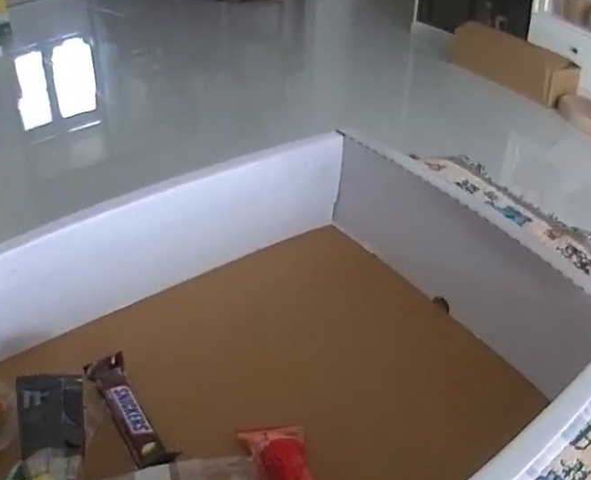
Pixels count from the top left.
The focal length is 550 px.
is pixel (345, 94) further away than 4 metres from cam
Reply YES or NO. NO.
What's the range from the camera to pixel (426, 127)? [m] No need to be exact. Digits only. 2.1
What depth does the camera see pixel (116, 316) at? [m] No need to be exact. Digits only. 0.4
